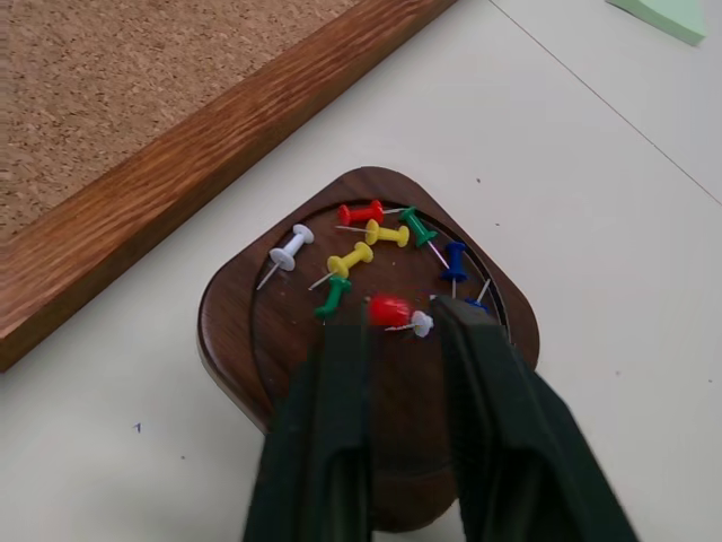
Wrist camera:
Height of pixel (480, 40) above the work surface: 0.0 inches
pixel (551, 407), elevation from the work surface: 3.1 inches
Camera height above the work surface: 5.2 inches
